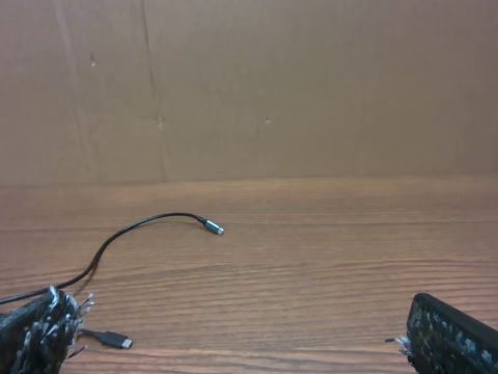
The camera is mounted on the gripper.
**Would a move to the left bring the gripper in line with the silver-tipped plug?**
yep

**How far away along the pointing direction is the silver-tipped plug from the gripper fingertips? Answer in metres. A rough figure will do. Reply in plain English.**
Around 0.34 m to go.

